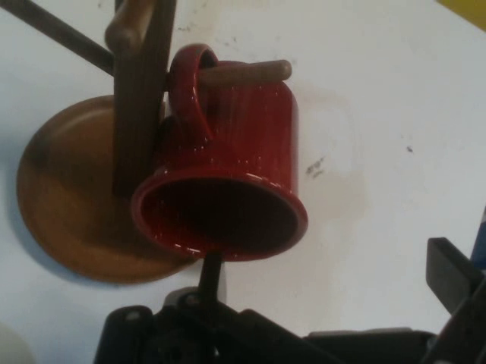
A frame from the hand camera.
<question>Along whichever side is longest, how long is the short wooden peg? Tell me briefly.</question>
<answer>Around 4.5 cm long.</answer>
